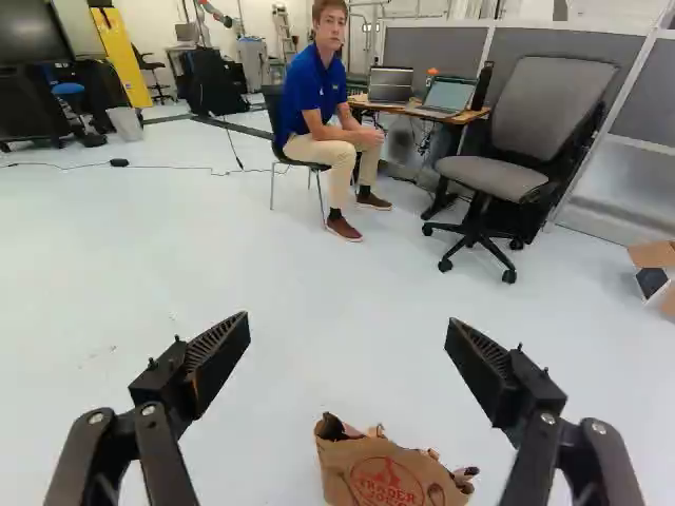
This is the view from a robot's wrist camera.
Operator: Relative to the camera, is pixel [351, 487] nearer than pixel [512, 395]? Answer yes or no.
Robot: No.
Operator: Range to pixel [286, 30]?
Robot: 633.9cm, roughly.
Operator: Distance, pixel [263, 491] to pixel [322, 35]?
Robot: Just about 179.4cm.
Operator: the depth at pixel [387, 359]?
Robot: Looks like 106.6cm.
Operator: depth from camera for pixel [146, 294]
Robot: That's 134.6cm.
